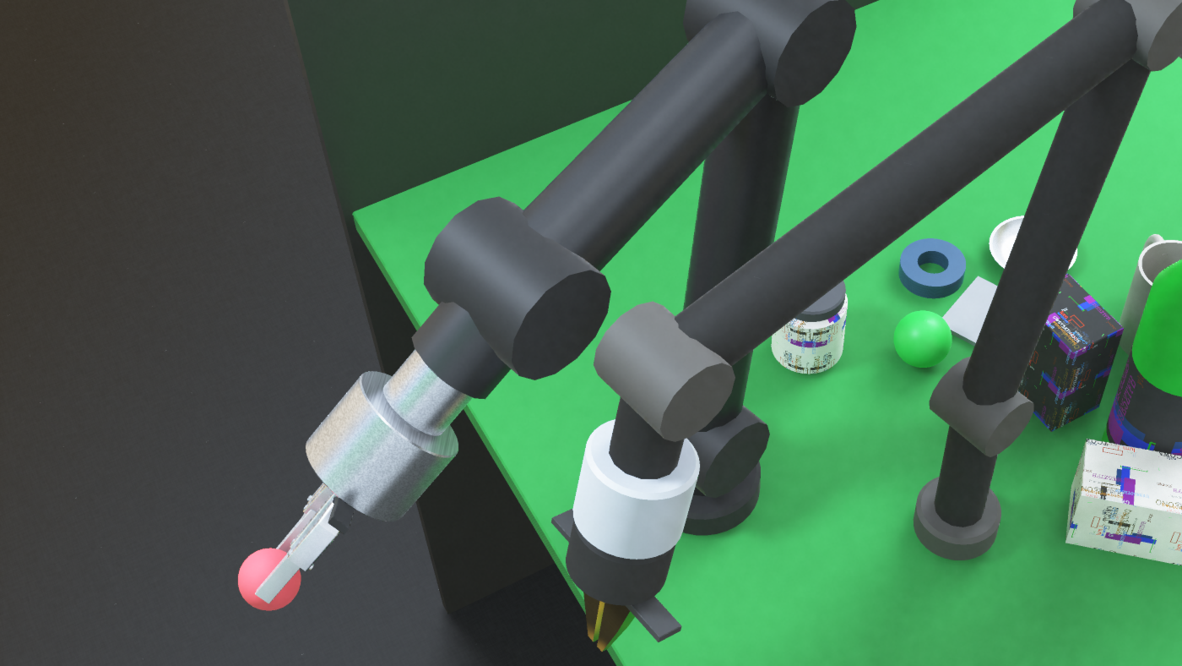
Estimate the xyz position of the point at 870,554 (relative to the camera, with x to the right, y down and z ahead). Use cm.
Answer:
(25.6, 20.3, 143.3)

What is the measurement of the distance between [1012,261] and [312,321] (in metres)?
1.847

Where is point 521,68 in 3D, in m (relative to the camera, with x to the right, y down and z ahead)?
(-0.077, -0.291, 1.726)

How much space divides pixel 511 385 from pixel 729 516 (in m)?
0.279

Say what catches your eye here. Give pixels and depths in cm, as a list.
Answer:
- ball (258, 574): 106.6 cm

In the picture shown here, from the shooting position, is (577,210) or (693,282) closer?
(577,210)

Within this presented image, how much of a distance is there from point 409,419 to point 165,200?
2.188 metres

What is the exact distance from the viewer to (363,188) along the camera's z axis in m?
1.735

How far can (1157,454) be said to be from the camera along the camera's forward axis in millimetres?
1389

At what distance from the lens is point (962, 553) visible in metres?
1.409

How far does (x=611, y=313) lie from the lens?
5.367 ft

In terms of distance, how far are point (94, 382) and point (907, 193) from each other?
6.959 feet

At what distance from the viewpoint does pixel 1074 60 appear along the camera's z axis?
100.5cm

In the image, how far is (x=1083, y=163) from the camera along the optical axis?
110.7 cm

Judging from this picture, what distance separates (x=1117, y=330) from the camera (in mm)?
1427

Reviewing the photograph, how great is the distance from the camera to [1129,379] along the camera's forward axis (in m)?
1.377

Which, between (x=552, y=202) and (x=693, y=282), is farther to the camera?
(x=693, y=282)

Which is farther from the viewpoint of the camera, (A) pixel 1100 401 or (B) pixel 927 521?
(A) pixel 1100 401
